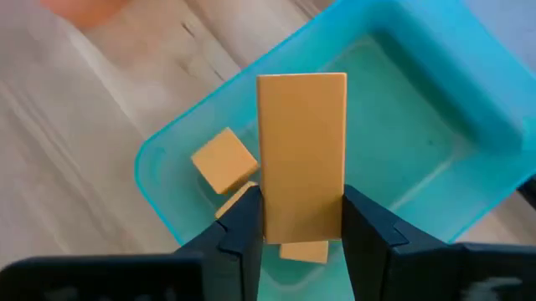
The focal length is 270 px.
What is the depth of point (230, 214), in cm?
8.0
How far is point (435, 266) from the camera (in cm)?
4.7
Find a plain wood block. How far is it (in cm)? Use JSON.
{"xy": [300, 99], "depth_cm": 8.8}
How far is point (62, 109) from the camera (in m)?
0.20
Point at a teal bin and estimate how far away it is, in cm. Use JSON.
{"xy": [441, 125], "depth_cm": 19.6}
